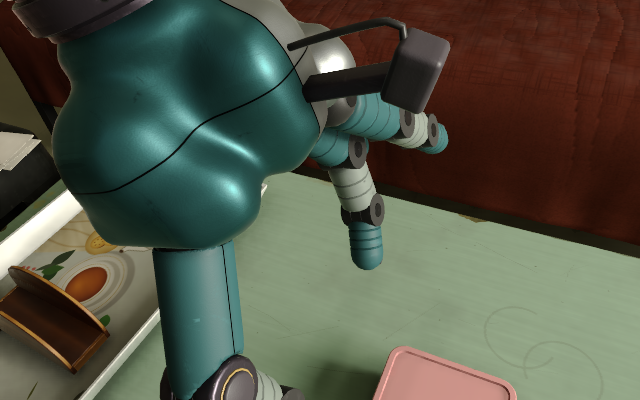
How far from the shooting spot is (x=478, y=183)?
914 millimetres

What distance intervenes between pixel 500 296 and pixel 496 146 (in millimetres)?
407

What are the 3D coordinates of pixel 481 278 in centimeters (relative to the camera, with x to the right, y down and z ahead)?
(17.0, 8.3, 52.6)

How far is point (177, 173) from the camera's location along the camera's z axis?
0.622 feet

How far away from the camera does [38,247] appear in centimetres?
60.4

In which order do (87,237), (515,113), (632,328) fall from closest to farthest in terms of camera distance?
(632,328), (87,237), (515,113)

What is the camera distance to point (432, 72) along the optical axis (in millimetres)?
175

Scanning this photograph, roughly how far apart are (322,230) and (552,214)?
1.678ft

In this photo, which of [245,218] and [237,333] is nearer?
[245,218]

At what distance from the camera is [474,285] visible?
0.52 m

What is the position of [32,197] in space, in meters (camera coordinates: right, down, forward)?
(-0.413, -0.004, 0.717)

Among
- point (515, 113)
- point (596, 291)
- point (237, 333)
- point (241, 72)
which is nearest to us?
point (241, 72)

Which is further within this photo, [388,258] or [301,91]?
[388,258]

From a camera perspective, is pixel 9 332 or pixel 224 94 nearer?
pixel 224 94

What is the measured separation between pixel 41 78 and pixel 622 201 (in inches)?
52.28

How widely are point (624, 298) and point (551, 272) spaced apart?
6.9 centimetres

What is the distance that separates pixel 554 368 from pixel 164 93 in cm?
42.1

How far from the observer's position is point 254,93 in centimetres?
19.4

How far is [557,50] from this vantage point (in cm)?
80.9

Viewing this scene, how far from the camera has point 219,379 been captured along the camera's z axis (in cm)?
22.7

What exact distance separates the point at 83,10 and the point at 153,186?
0.07 metres

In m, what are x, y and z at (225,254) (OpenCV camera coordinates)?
(-0.044, 0.025, 0.230)

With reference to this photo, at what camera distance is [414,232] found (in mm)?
578
